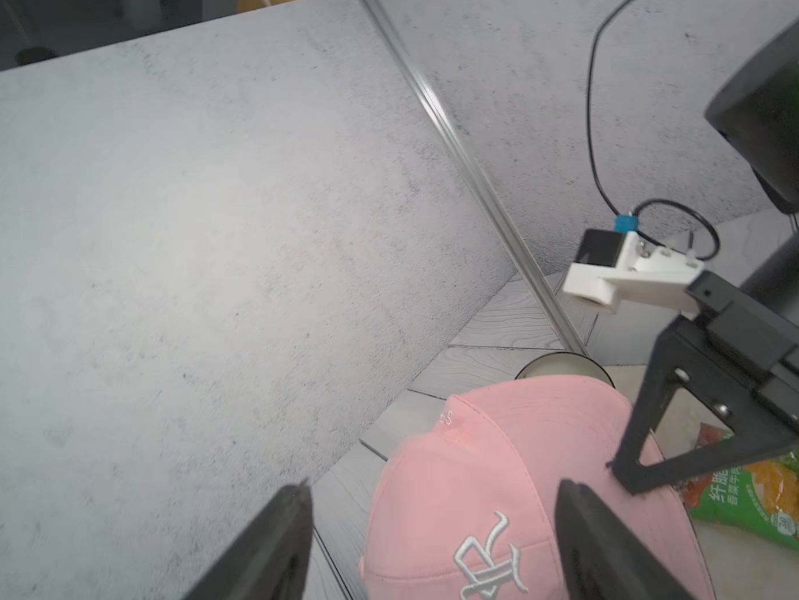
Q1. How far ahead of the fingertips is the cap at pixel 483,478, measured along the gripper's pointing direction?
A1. Close to 7.1 cm.

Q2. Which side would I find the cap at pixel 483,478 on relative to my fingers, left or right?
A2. From what I can see, right.

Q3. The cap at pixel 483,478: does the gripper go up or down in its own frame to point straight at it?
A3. Move the gripper down.

